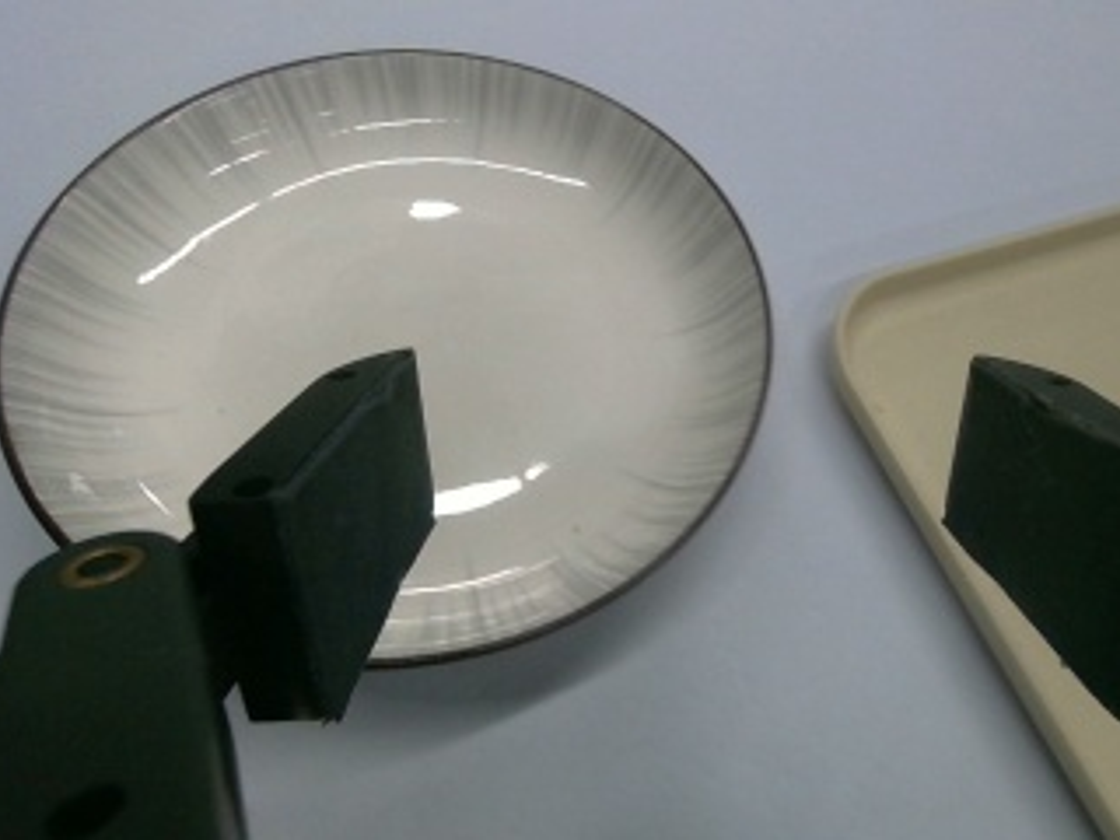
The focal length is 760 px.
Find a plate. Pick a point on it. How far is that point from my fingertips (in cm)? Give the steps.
Where the fingertips would meet: pixel (709, 463), depth ≈ 11.2 cm
Plate: pixel (379, 201), depth ≈ 22.7 cm
Ahead = object depth - fingertip depth = 22.7 - 11.2 = 11.5 cm
Right of the fingertips ≈ -8.8 cm
Down from the fingertips ≈ -7.2 cm
Distance = √(ahead² + right² + down²) = √(11.5² + (-8.8)² + (-7.2)²) = 16.2 cm
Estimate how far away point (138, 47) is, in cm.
25.7
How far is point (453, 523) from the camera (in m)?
0.184
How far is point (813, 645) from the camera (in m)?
0.187
